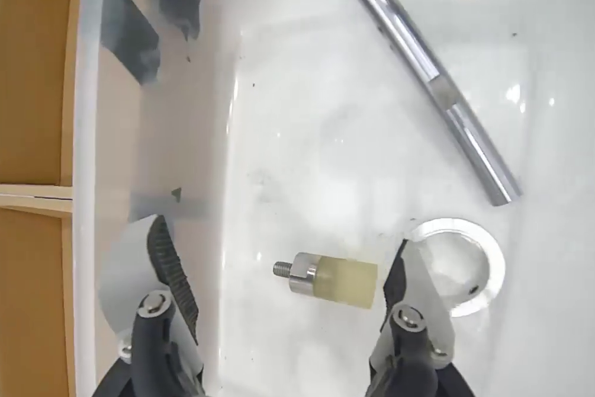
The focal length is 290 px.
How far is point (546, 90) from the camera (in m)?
0.13
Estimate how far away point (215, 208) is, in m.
0.21
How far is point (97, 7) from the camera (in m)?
0.12
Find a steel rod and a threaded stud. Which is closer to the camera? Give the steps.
Steel rod: at (420, 66), depth ≈ 13.9 cm
Threaded stud: at (329, 280), depth ≈ 16.2 cm
Compare the depths: 13.9 < 16.2
Closer: steel rod
